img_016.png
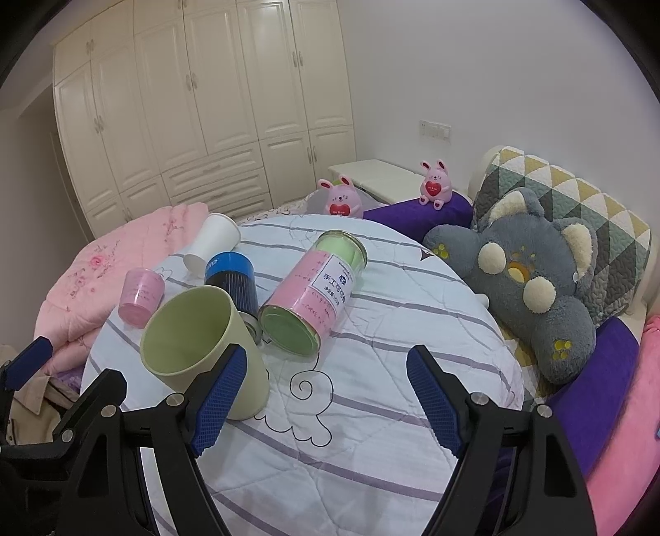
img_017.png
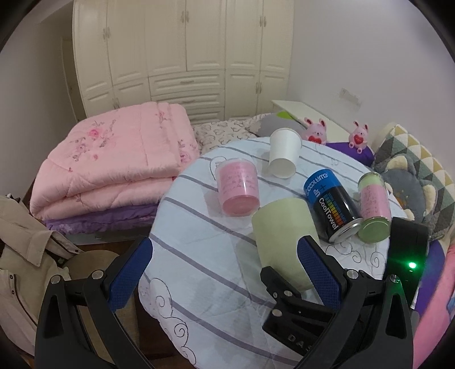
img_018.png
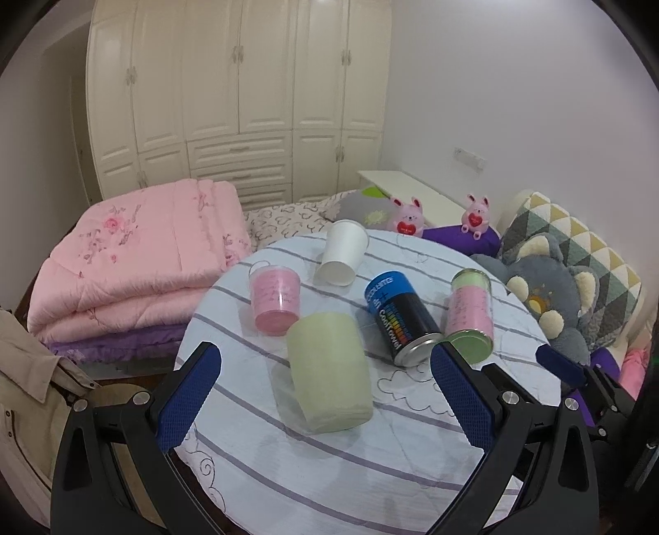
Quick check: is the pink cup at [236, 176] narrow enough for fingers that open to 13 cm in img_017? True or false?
True.
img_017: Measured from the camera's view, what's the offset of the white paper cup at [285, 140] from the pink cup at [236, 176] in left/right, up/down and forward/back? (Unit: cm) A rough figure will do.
Right: 10 cm, up: 7 cm, forward: 7 cm.
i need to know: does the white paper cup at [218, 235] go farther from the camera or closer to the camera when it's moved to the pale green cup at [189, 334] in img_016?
Closer.
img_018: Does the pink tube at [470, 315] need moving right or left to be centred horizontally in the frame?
Left.
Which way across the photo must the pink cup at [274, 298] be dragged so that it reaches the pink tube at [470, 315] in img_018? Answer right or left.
Right.
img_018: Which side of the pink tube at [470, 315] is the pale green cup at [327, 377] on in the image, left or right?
Left.
